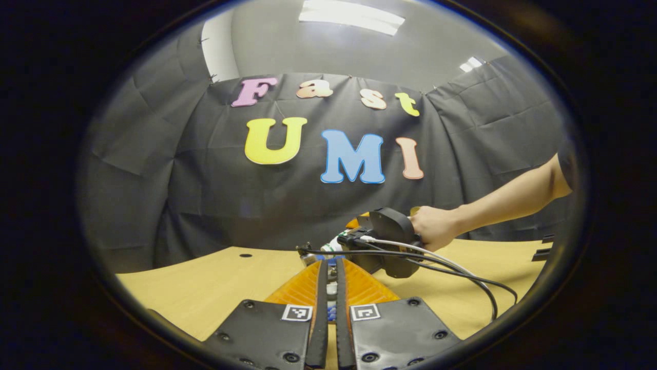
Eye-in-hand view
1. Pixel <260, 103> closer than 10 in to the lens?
No.
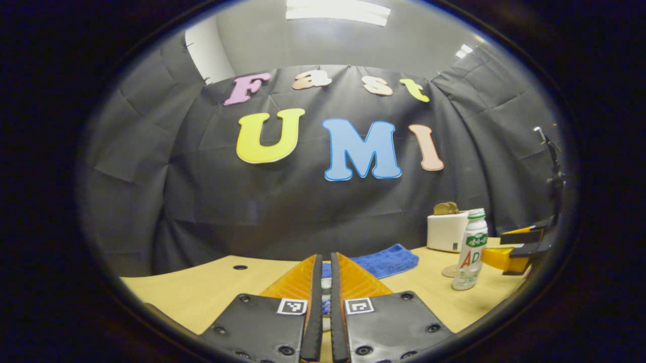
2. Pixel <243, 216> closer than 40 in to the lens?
Yes.
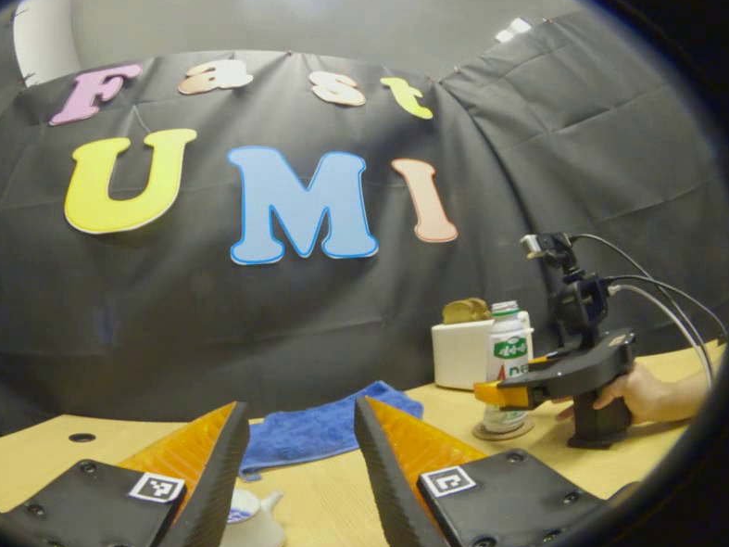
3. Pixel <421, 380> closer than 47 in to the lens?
Yes.
